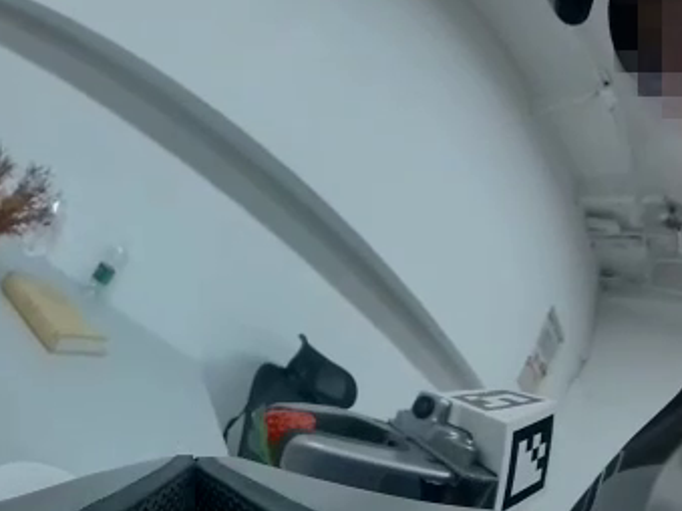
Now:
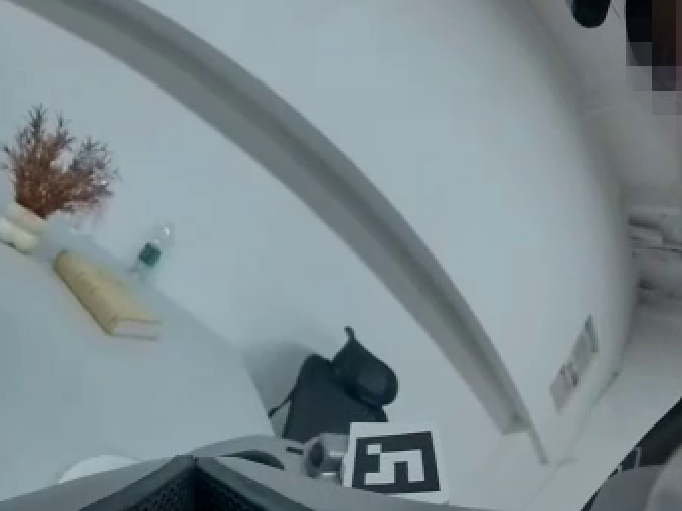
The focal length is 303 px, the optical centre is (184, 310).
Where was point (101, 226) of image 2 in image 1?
[56, 246]
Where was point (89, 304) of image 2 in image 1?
[34, 323]
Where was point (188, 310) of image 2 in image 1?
[144, 326]
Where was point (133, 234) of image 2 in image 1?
[89, 253]
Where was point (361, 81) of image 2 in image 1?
[302, 96]
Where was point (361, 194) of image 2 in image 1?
[307, 205]
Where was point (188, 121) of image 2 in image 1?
[137, 143]
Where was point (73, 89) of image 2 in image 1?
[27, 114]
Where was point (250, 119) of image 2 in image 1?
[197, 138]
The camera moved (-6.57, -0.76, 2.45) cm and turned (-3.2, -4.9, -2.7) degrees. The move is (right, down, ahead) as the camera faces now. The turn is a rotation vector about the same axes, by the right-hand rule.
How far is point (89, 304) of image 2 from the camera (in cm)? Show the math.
Match in image 1: (34, 323)
Lens distortion: too large to triangulate
Depth ≈ 54.4 cm
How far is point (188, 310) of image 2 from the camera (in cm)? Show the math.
Match in image 1: (144, 326)
Lens distortion: small
With the camera's turn undone = (144, 326) rotated by (3.2, 4.9, 2.7) degrees = (170, 308)
Parallax in x = 170 - 188 = -18 px
Pixels from centre = 170 - 184 = -14 px
Depth = (focal length * move right - pixels from centre * move ahead) / parallax = (303 * (-6.57) - (-14) * 2.45) / (-18) = (-1990.71 - (-34.3)) / (-18) = -1956.41 / (-18) = 108.7 cm
